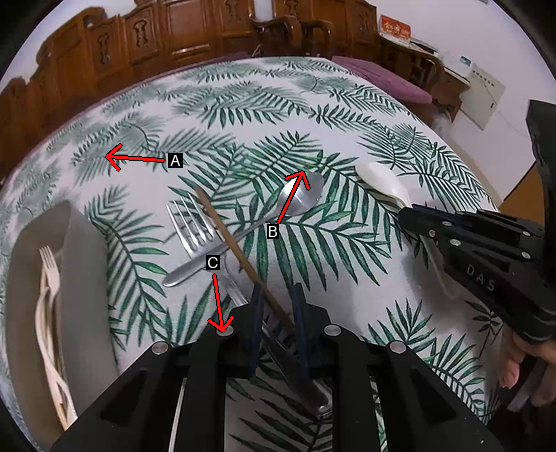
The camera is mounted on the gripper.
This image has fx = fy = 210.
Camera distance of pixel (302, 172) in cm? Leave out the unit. 19.2
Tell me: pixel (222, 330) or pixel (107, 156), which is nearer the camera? pixel (222, 330)
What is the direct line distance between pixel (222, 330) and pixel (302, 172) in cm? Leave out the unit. 15.7
